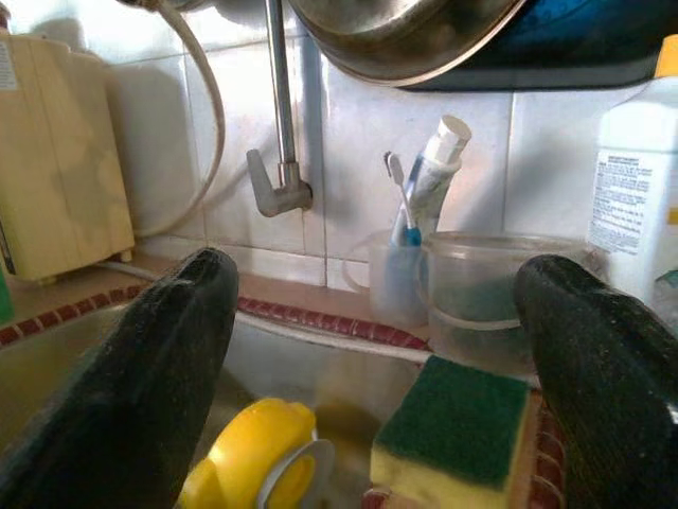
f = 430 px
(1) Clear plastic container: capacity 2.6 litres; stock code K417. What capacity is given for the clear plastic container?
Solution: The clear plastic container's capacity is given as 2.6 litres.
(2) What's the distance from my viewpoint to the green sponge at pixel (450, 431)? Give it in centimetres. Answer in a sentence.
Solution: It's 23 cm away.
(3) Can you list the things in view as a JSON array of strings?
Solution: ["sponge", "yellow object", "toothbrush", "tube with a white cap", "cup", "clear plastic container", "white bottle", "hanging cookware", "cream-coloured box", "hose", "metal pipe with a grey fitting", "metal sink", "tiled wall", "gripper fingers"]
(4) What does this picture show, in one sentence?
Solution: It shows a robot gripper's view of a metal sink with cleaning and toothbrushing items around it, in front of a white tiled wall.
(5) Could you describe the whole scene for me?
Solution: This is a close view of a sink area against a white tiled wall, with two dark gripper fingers reaching in from the sides. A two-tone sponge and a bright yellow object sit in the foreground, while a cup with a toothbrush and tube, a clear plastic container and a white bottle stand behind them. Metal cookware hangs at the top, and a cream-coloured box with a hose near it is on the left.
